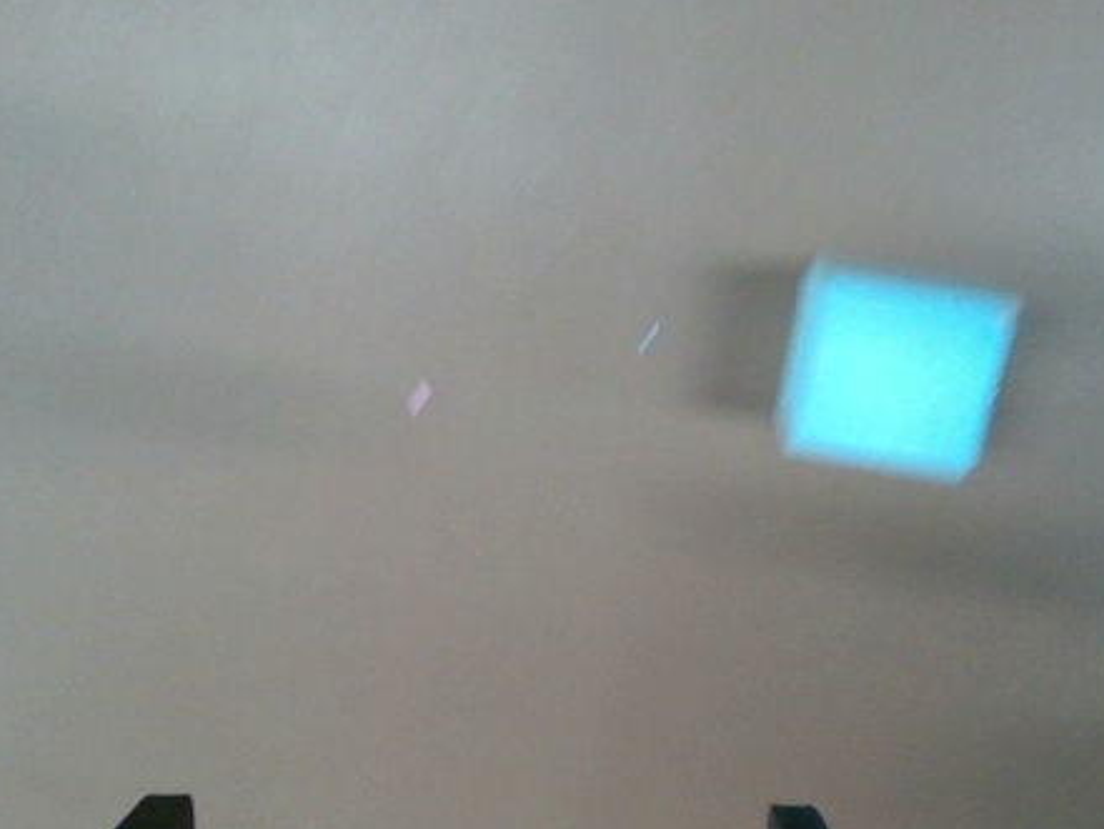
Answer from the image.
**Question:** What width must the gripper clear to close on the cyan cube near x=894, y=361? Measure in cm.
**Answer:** Around 7.0 cm across.

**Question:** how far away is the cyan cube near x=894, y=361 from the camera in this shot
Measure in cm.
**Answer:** Its depth is about 32.7 cm.

